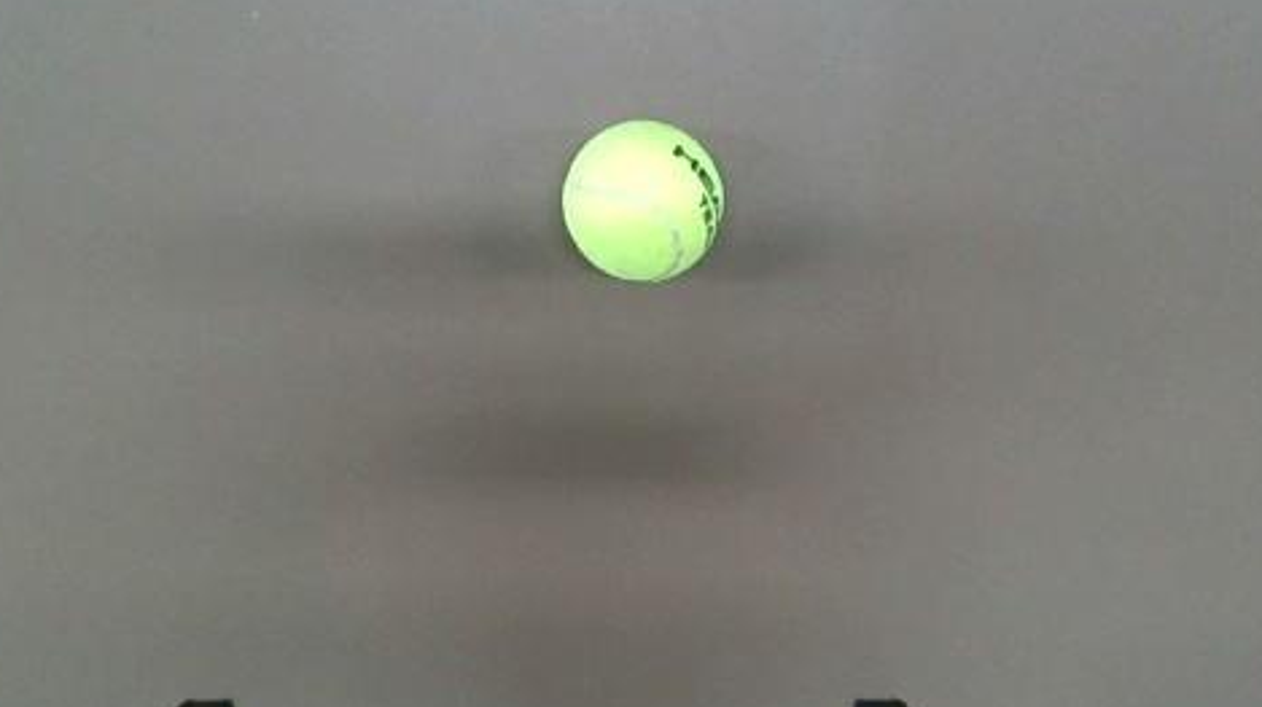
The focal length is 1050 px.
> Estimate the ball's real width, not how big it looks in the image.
6.6 cm.
